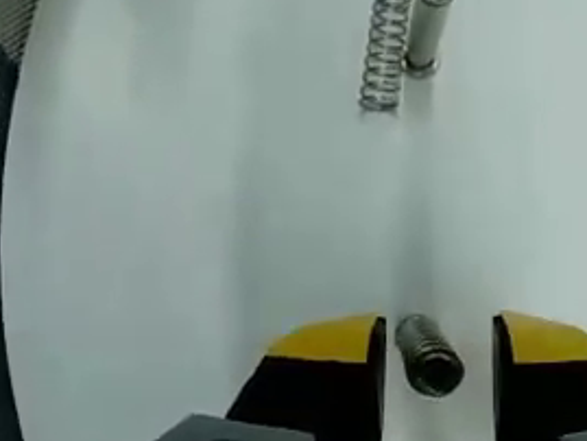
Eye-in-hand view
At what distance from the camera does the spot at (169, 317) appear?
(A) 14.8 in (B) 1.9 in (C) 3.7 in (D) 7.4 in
D
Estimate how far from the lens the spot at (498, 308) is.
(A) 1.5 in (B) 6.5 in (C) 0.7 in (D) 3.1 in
B
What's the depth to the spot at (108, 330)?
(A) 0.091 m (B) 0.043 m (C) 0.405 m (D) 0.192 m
D
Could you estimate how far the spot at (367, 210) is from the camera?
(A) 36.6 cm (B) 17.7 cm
B
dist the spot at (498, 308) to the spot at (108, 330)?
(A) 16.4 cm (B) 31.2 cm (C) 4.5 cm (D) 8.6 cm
A
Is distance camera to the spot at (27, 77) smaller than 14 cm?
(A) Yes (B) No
B
